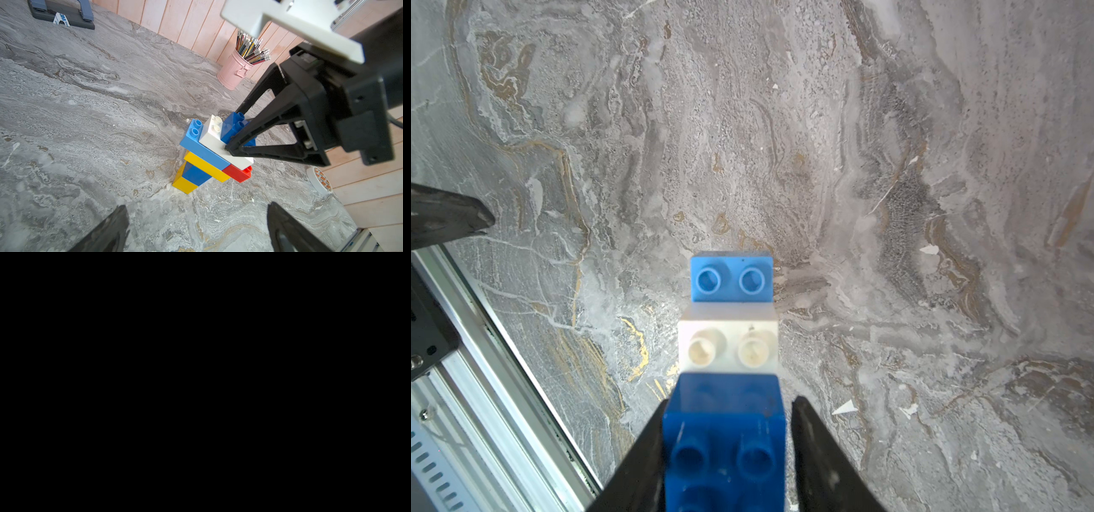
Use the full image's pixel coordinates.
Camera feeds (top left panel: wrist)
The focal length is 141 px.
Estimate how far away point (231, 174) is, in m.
0.161
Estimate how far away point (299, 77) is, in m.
0.097
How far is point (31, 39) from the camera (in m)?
0.253
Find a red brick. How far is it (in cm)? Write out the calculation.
Position in the image: (236, 175)
Endpoints: (222, 172), (250, 175)
Apparent size = sqrt((250 - 222)^2 + (175 - 172)^2) = 28 px
Real size: about 3.0 cm
Depth = focal length * real size / apparent size = 141 * 3.0 / 28 = 15.1 cm
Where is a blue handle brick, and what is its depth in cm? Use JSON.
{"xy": [194, 175], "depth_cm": 19.3}
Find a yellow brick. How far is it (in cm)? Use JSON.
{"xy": [184, 185], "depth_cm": 22.0}
